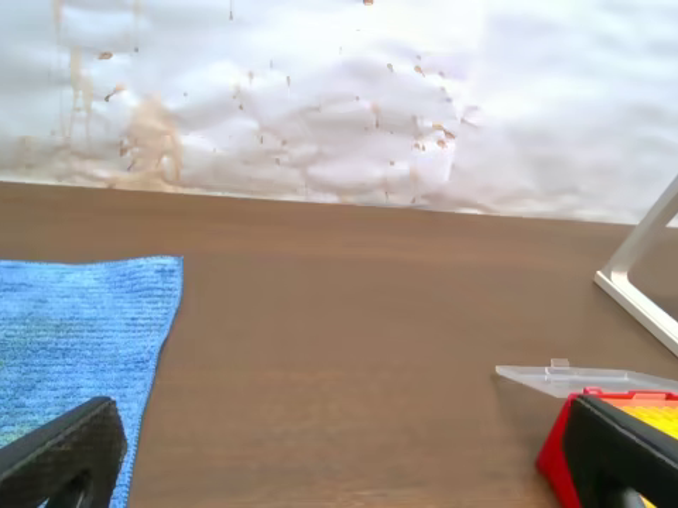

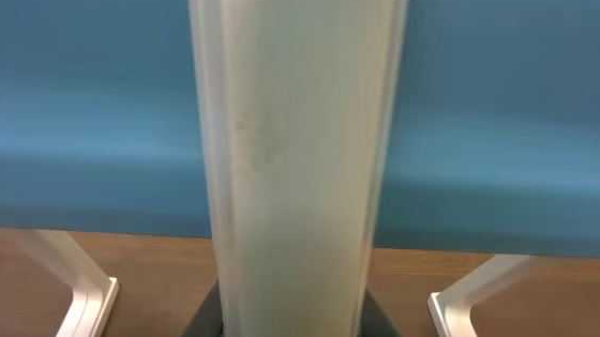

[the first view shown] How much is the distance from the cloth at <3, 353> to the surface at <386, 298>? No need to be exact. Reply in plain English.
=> I get 31 cm.
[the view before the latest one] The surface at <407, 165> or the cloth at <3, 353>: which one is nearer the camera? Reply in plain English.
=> The cloth at <3, 353> sits closer.
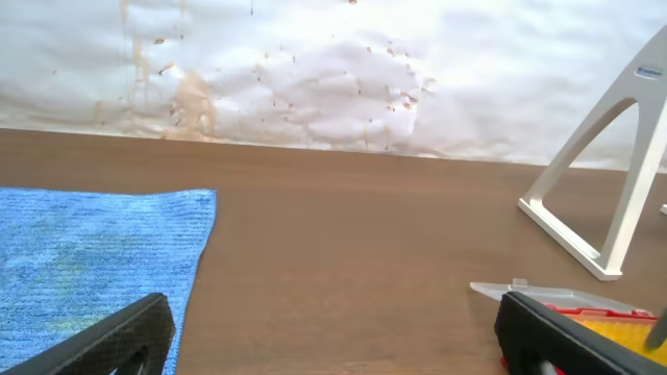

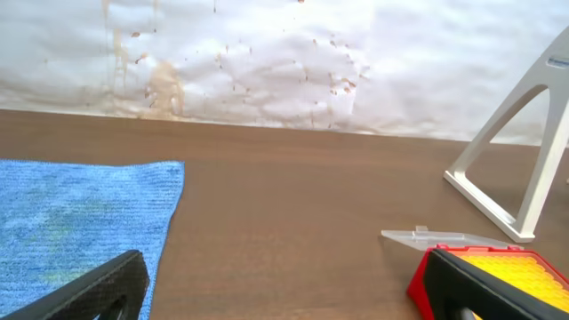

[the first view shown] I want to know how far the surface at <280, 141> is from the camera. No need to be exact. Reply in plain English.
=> About 58 cm from the camera.
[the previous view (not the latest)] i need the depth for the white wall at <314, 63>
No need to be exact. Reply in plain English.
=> Estimated at 55 cm.
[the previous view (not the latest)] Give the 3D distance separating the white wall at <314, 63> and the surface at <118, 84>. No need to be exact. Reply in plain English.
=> They're about 31 cm apart.
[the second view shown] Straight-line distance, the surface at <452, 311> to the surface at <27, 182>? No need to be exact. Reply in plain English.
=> ~30 cm
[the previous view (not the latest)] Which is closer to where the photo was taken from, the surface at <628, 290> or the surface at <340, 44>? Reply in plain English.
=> The surface at <628, 290> is closer to the camera.
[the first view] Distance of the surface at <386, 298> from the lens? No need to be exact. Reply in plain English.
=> That's 44 cm.
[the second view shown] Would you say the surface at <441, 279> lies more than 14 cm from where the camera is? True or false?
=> True
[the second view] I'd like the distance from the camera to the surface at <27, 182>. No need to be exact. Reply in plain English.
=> 7 cm or so.
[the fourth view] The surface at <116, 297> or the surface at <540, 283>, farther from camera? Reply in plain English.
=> That's the surface at <540, 283>.
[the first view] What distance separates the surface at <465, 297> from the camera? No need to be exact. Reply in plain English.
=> Roughly 46 cm from the viewpoint.
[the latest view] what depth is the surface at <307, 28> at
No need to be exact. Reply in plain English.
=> I'd estimate 54 cm.
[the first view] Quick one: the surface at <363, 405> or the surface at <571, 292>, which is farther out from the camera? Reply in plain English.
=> Farther: the surface at <571, 292>
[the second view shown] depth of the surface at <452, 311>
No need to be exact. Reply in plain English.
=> Depth: 28 cm.
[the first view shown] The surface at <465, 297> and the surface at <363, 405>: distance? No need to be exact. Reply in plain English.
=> Straight line: 19 cm.
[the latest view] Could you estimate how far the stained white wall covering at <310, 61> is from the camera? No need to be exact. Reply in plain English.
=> It's about 57 cm away.
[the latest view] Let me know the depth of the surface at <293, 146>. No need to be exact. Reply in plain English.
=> Around 56 cm.
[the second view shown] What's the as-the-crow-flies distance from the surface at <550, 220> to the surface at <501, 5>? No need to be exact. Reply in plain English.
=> That's roughly 5 cm.
